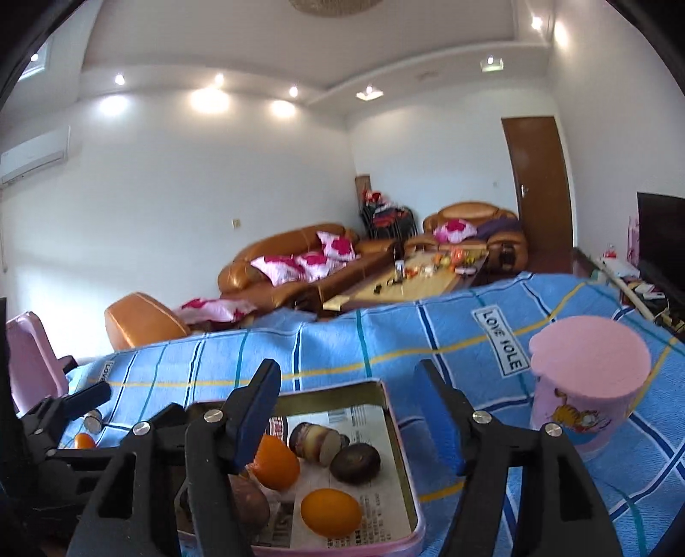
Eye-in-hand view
Operator: what is distance of the dark round fruit at <355, 463> to the camera
Robot: About 15.8 centimeters
Operator: what is distance of the smaller orange at <331, 512> to the camera
Robot: About 11.8 centimeters
Operator: what is distance of point <209, 94> to the camera
Robot: About 201.9 centimeters
Operator: what is distance of point <376, 88> to the camera
Robot: About 297.7 centimeters
